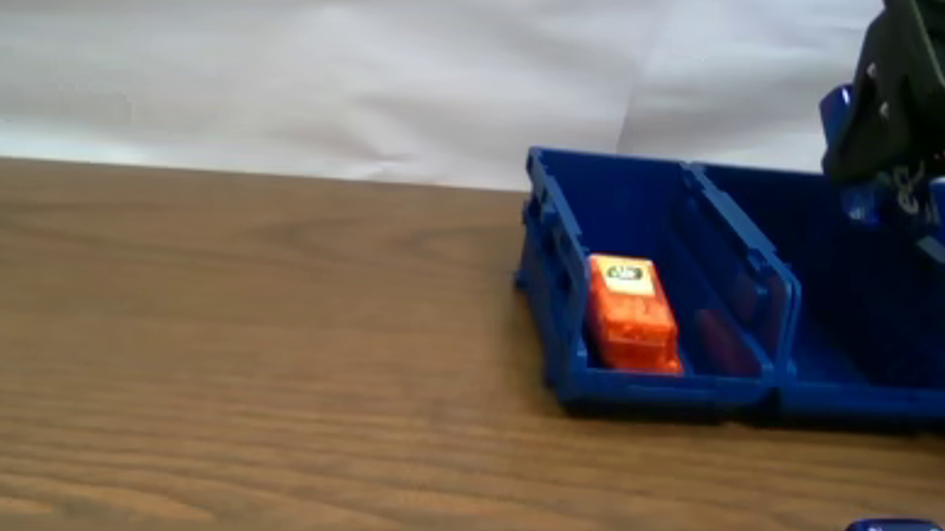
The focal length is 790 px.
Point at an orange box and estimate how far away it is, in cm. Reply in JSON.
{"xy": [632, 320], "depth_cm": 39.3}
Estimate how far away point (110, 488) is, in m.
0.329
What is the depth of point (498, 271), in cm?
51.8
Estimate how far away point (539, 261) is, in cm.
45.5
